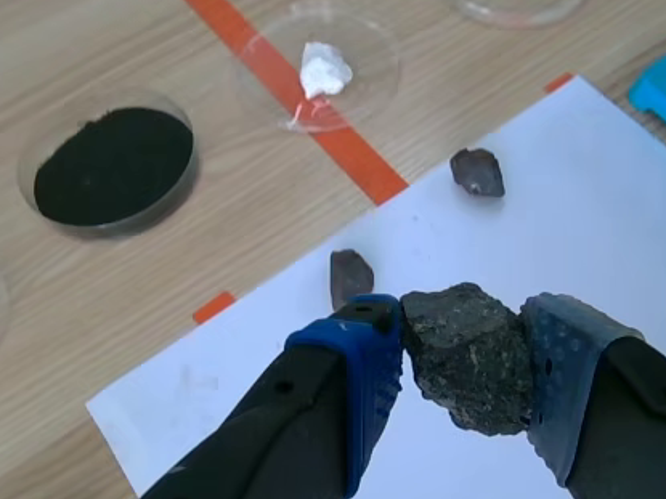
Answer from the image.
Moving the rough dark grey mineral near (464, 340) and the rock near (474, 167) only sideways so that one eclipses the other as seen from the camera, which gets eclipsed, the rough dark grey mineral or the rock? the rock
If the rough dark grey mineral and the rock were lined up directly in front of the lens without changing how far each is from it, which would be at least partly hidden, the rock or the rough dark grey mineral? the rock
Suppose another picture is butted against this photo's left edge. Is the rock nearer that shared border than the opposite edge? no
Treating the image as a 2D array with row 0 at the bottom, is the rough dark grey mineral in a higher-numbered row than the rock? no
